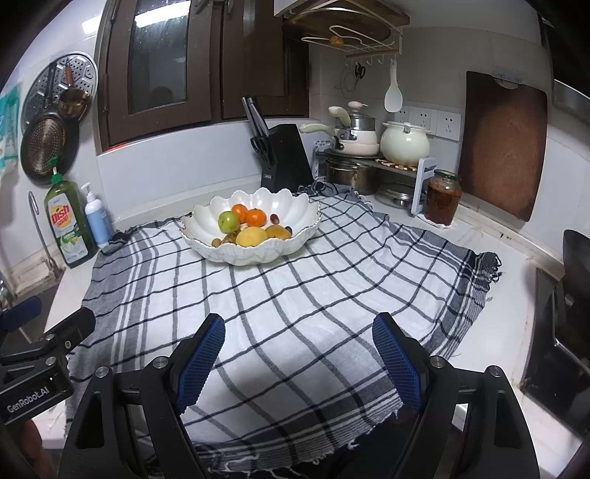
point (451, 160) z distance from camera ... 0.559 m
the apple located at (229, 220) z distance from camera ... 0.466 m
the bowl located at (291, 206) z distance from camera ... 0.530 m
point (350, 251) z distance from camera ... 0.438 m
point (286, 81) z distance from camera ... 0.679 m
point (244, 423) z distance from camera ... 0.187 m
